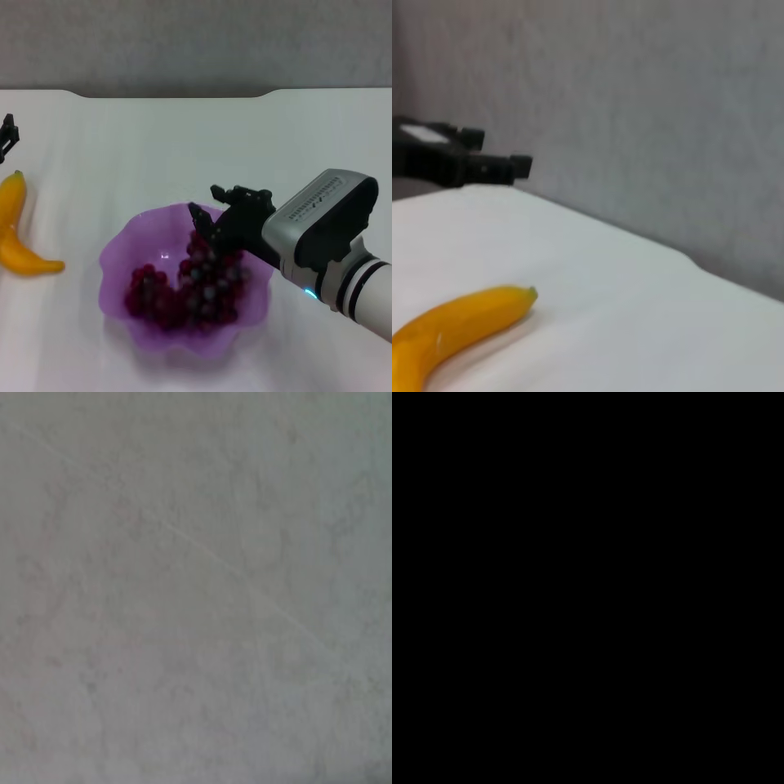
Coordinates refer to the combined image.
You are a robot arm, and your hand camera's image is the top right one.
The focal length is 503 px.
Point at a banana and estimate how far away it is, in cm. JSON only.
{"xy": [440, 330], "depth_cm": 40.2}
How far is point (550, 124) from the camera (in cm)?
78.5
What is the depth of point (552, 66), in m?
0.754
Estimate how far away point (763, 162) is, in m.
0.575
